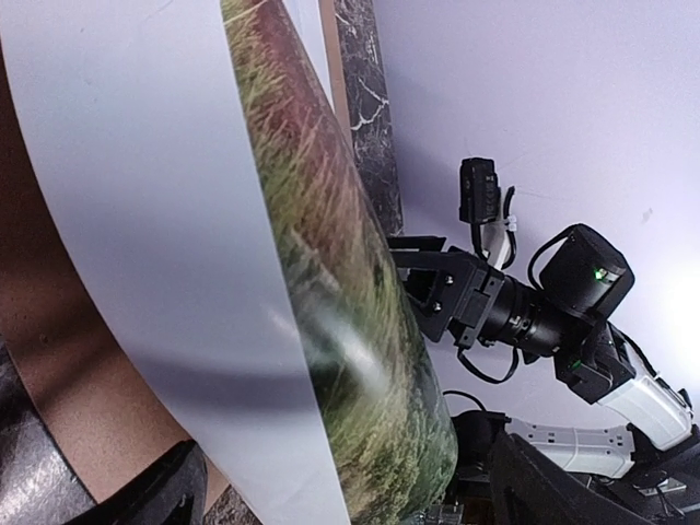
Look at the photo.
**Tell me the distance between the camera and the point at column 57, row 186.**
2.3 in

**Of the point at column 246, row 397 and the point at column 459, row 244, which sits deeper in the scene?**
the point at column 459, row 244

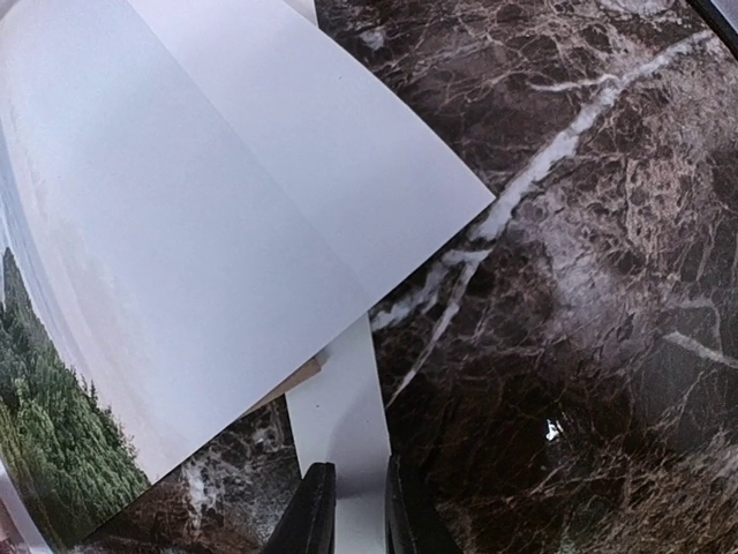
**Tell me the distance between the camera and the point at column 111, row 199.**
4.5 in

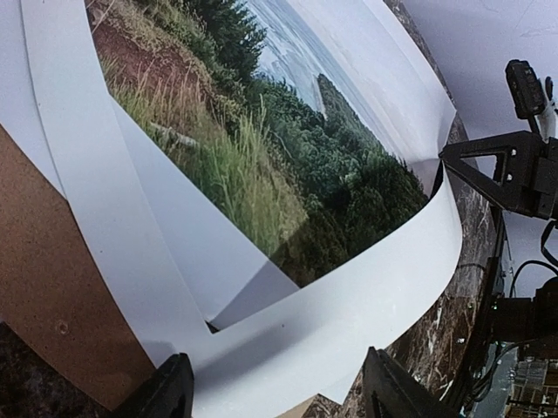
**Tell me the distance between the camera and the point at column 470, row 381.**
10.9 in

